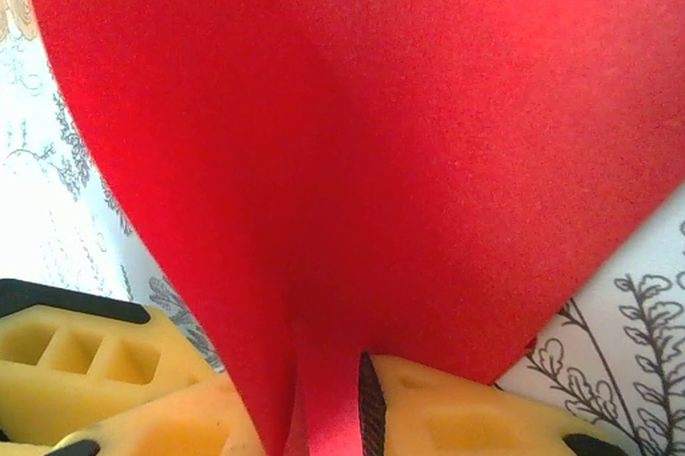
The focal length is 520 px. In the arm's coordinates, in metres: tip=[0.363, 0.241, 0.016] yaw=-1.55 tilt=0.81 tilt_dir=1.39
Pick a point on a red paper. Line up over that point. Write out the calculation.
Red paper: pixel (400, 87)
Spot straight below the gripper: (335, 375)
Gap right in the picture ≈ 0.012 m
Gap up in the picture ≈ 0.053 m
Picture right, in the arm's axes = (cos(yaw), sin(yaw)) = (cos(-1.55), sin(-1.55)) = (0.021, -1.000)
Picture up, in the arm's axes = (-sin(yaw), cos(yaw)) = (1.000, 0.021)
Move = gap right · picture right + gap up · picture up = 0.012 · (0.021, -1.000) + 0.053 · (1.000, 0.021) = (0.053, -0.011) m
New position = tip + move = (0.363, 0.241) + (0.053, -0.011) = (0.416, 0.230) m
Distance to move = √(0.053² + (-0.011)²) = 0.054 m
Lined up before the move (within 0.02 m)? 0.054 ≥ 0.02, so no
